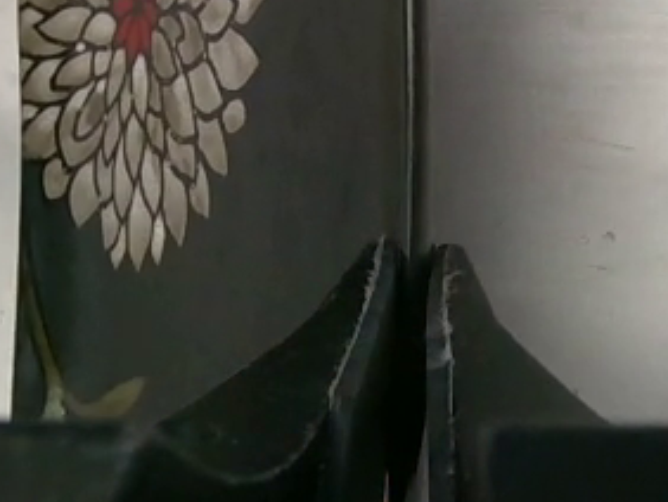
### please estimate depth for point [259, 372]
9.5 centimetres

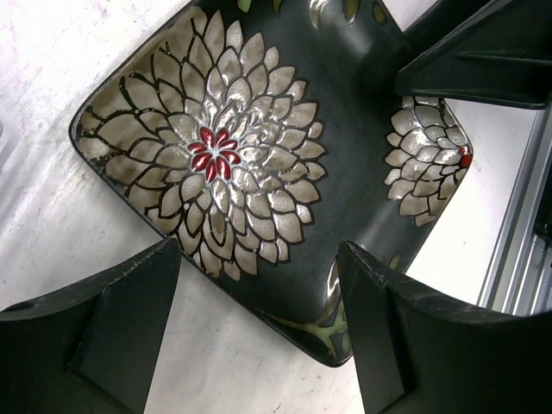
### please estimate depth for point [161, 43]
15.1 centimetres

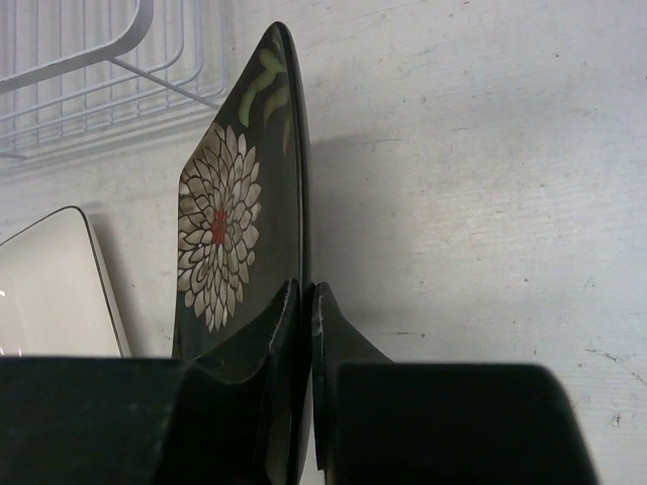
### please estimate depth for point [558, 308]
23.6 centimetres

